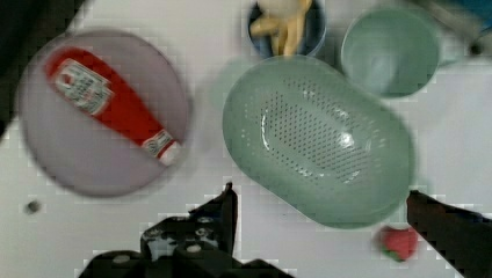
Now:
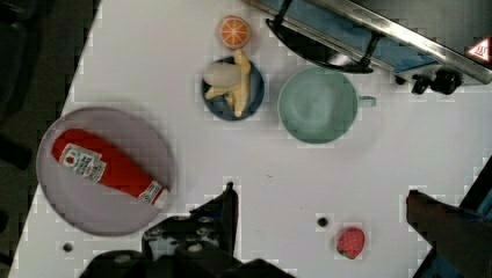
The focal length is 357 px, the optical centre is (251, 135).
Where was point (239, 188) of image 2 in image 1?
hidden
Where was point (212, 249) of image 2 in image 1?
on the gripper
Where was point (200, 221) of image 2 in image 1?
on the gripper
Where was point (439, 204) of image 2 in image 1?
on the gripper
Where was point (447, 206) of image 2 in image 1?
on the gripper
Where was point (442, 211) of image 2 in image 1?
on the gripper
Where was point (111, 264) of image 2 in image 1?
on the gripper
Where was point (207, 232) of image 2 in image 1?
on the gripper
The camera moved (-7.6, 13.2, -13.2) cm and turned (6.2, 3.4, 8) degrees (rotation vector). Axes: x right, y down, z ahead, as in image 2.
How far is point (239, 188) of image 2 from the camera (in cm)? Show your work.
Same point in image 1: hidden, so can't triangulate
Depth ≈ 58.8 cm
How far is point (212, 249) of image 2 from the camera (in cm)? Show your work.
Same point in image 1: it moves with the camera, so can't triangulate
Depth ≈ 10.1 cm
